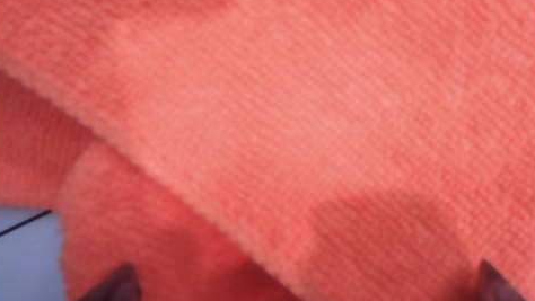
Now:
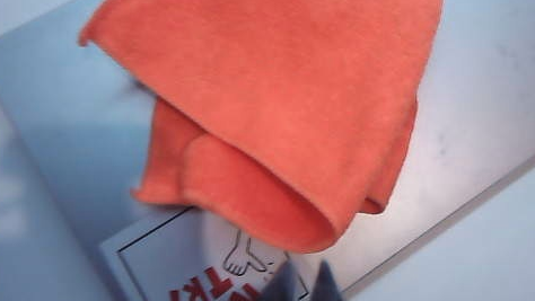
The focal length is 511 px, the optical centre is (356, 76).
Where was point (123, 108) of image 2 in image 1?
out of view
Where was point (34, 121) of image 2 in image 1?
out of view
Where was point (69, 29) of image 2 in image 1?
out of view
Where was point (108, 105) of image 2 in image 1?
out of view
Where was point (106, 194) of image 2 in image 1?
out of view
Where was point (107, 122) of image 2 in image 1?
out of view
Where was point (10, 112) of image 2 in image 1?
out of view
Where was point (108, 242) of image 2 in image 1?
out of view
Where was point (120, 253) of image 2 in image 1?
out of view
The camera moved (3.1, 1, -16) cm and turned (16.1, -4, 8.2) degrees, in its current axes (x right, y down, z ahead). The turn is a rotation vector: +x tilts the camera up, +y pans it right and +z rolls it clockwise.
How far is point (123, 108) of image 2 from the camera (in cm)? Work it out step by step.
Same point in image 1: out of view, so can't triangulate
Depth by eye ≈ 30.0 cm
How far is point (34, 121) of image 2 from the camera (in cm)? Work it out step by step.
Same point in image 1: out of view, so can't triangulate
Depth by eye ≈ 29.0 cm
